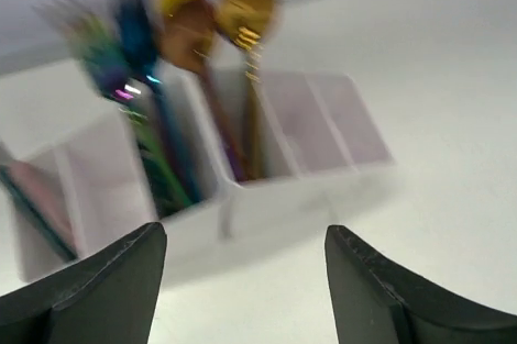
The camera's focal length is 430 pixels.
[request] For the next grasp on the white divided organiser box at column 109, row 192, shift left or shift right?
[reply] left
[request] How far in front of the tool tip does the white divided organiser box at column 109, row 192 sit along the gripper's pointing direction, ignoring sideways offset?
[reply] around 13.9 cm
